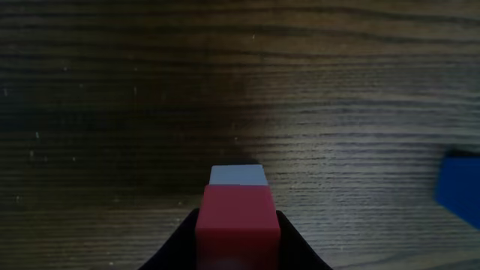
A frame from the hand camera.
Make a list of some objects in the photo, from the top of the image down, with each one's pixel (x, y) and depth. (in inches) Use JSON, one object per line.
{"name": "white block", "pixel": [239, 175], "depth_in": 4.3}
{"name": "blue block", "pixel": [458, 186], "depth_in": 4.7}

